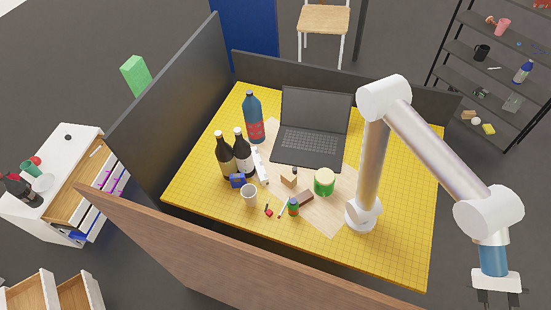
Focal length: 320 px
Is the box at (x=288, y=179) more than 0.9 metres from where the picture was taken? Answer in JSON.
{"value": true}

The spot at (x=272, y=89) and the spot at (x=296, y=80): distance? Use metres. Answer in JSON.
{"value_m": 0.17}

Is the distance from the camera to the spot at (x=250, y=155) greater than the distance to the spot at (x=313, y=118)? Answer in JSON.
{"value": false}

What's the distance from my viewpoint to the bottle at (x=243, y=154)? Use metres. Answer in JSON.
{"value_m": 1.32}

